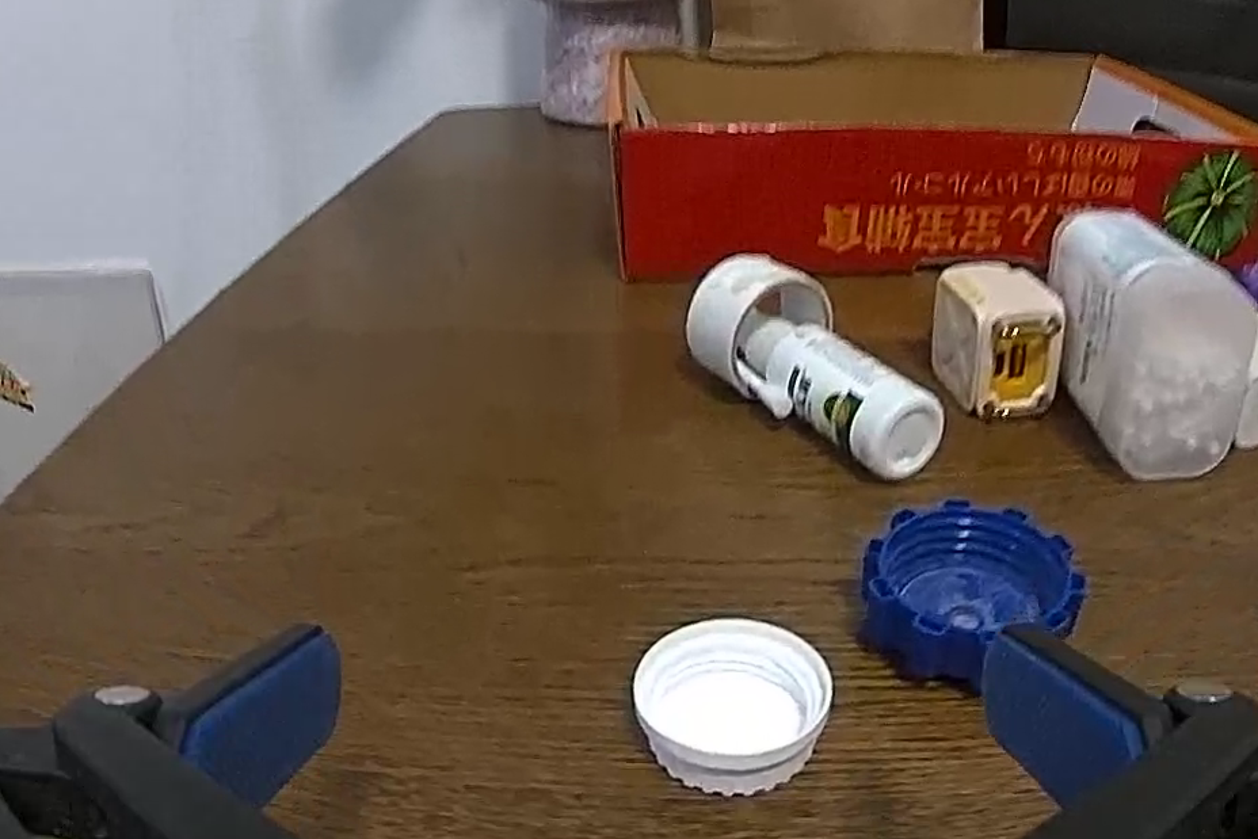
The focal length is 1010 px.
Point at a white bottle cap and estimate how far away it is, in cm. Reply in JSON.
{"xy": [734, 700], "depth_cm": 20.4}
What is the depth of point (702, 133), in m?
0.411
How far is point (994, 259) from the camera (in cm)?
44.7
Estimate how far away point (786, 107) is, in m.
0.633
